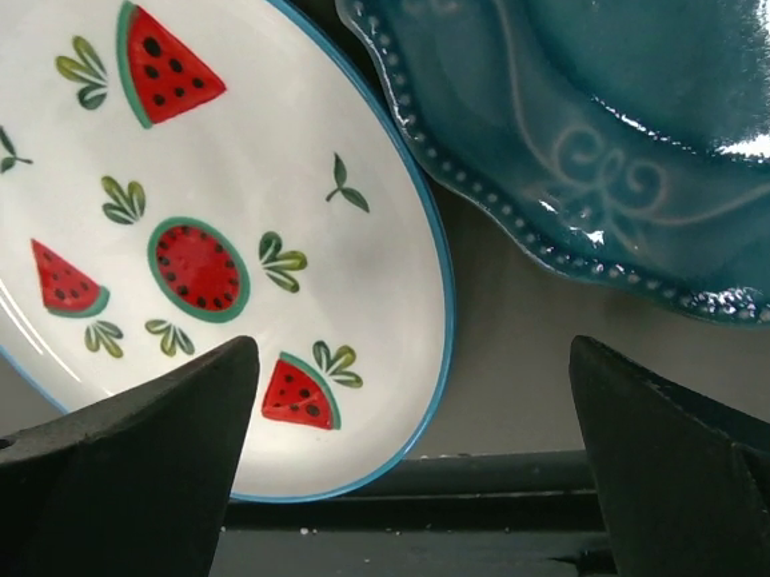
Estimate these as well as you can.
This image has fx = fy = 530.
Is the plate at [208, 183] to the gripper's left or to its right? left
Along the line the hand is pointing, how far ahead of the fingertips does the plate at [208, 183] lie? roughly 5.0cm
